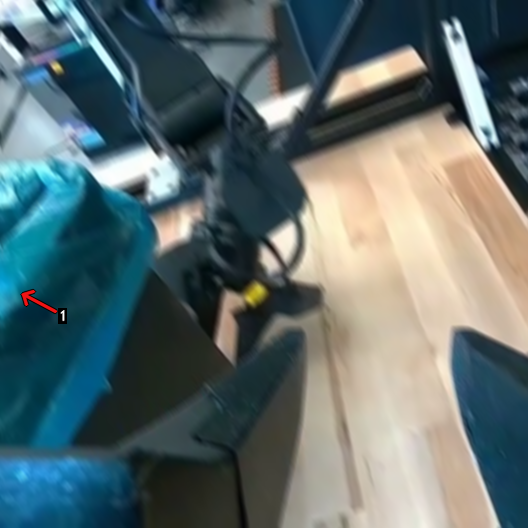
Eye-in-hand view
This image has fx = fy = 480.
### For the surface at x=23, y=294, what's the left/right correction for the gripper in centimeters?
left: 13.8

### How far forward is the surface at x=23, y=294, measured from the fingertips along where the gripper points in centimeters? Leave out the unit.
8.1

